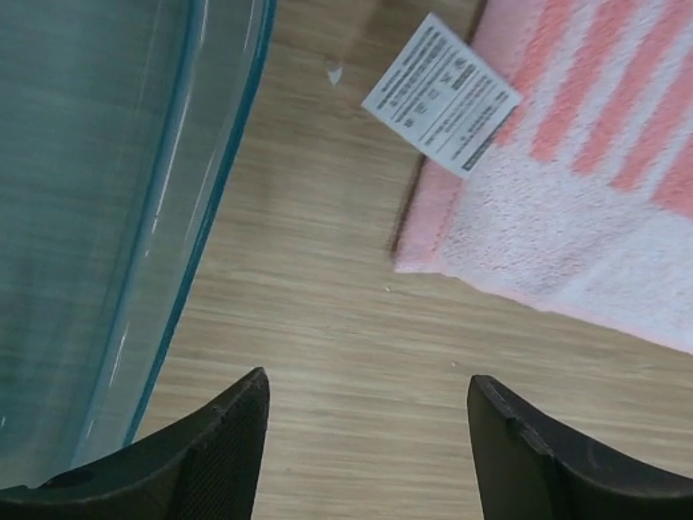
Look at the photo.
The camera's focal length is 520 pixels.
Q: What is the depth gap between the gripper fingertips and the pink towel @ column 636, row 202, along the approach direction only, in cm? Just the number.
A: 7.8
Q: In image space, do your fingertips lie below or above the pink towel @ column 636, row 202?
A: below
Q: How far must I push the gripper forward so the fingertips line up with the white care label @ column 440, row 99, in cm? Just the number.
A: 8.0
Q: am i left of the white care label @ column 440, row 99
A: yes
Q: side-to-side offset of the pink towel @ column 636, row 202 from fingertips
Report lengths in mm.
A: 100 to the right
